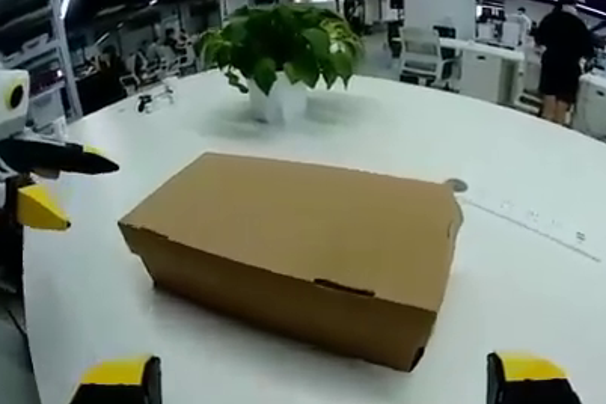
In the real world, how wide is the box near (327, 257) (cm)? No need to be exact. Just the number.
16
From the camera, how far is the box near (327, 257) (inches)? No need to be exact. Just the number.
9
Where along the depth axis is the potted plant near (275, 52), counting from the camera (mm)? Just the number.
579
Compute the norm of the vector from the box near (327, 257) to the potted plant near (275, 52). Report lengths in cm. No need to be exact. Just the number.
52
